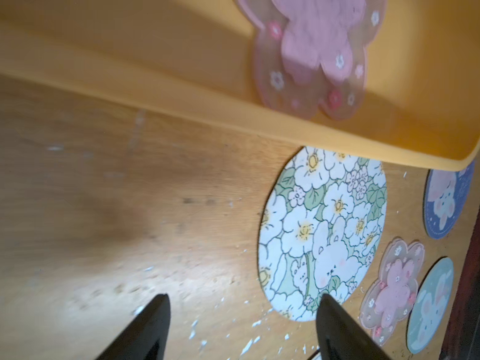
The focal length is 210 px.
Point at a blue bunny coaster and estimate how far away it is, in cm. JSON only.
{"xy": [446, 199], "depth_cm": 33.5}
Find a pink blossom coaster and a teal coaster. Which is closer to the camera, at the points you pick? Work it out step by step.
Pink blossom coaster: pixel (317, 54), depth: about 15.0 cm
Teal coaster: pixel (431, 307), depth: about 38.5 cm
Compare the depths: 15.0 < 38.5
Closer to the camera: pink blossom coaster
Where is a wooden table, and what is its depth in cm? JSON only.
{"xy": [63, 208], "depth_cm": 10.0}
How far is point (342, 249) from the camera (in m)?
0.220
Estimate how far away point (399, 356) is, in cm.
35.6
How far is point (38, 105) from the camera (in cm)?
8.9
